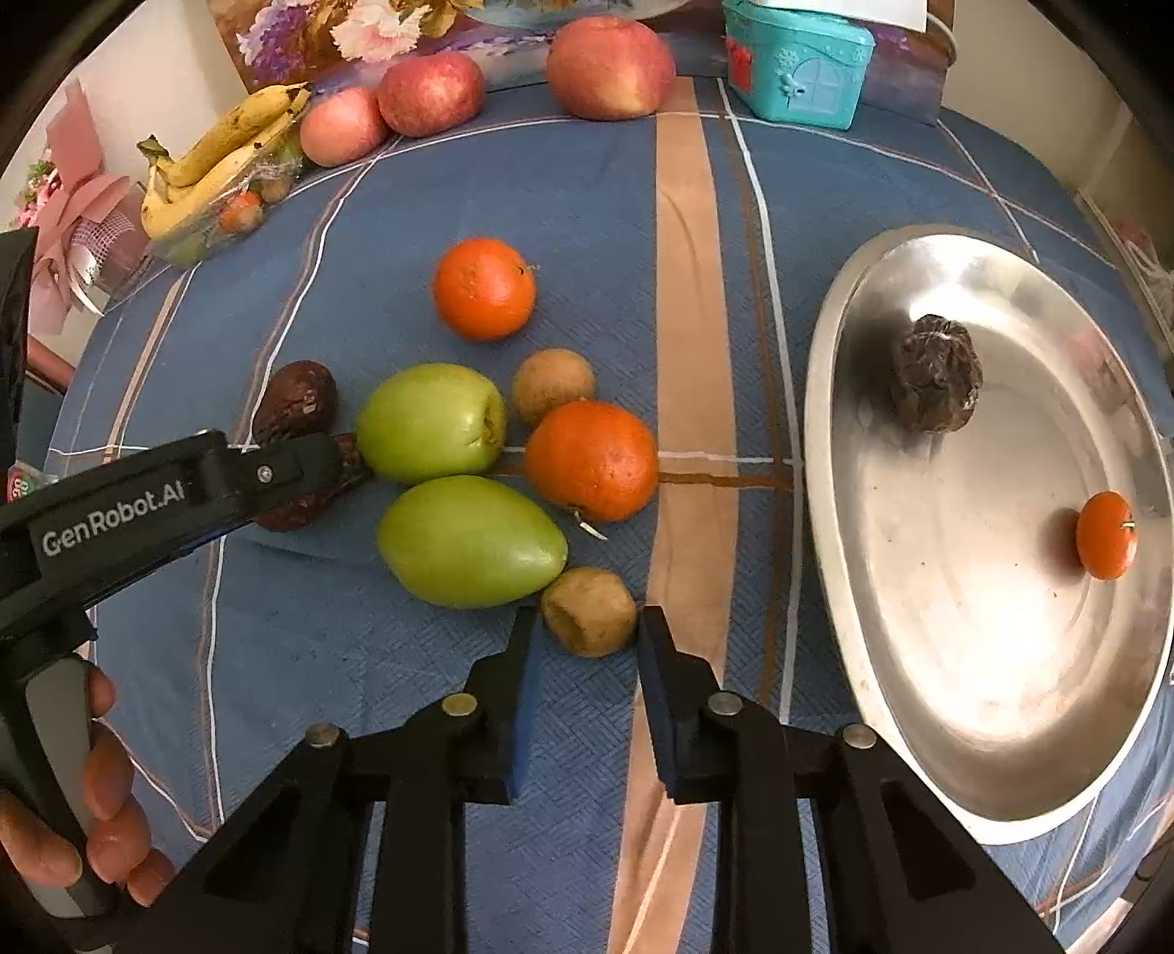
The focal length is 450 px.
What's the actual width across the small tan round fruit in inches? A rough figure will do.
approximately 1 inch
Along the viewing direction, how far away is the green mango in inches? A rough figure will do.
approximately 4 inches
